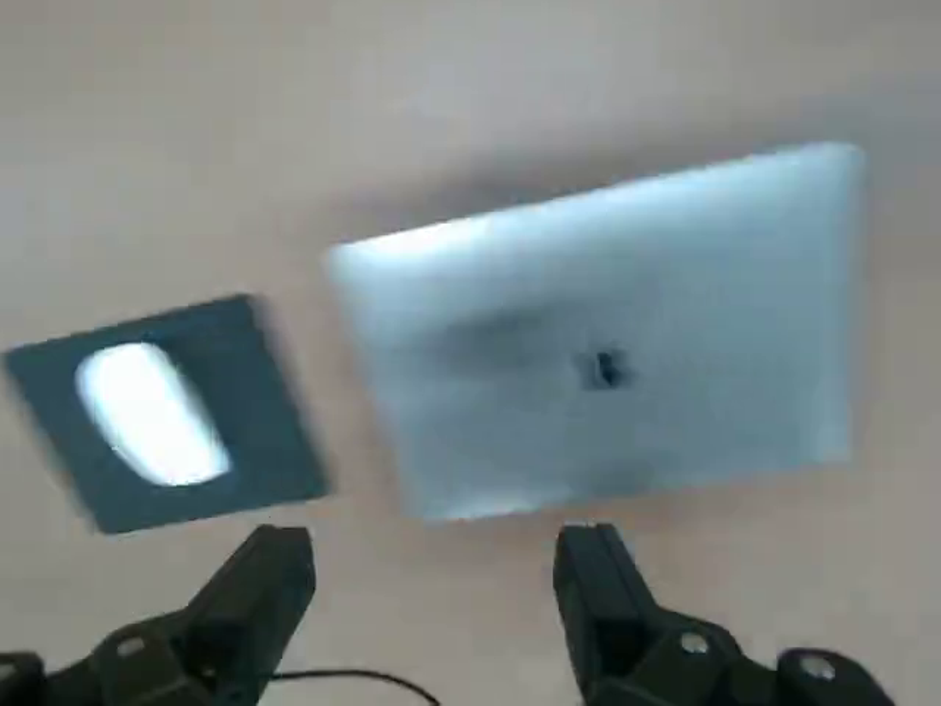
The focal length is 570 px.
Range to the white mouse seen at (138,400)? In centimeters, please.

40.2

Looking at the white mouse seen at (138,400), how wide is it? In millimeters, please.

116

